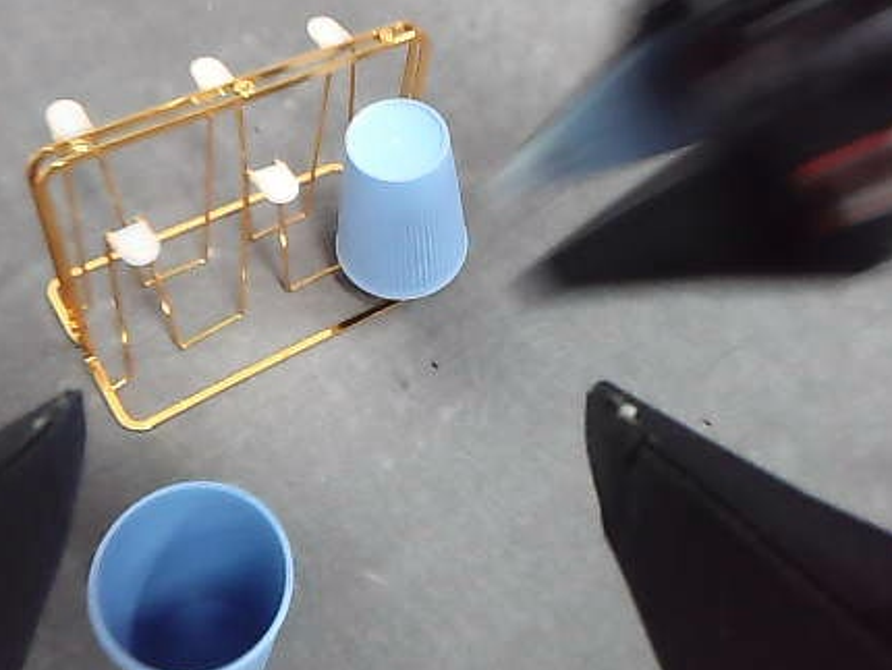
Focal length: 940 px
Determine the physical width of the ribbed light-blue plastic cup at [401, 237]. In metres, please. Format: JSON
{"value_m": 0.067}
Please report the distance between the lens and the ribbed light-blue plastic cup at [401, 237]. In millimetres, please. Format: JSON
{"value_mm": 527}
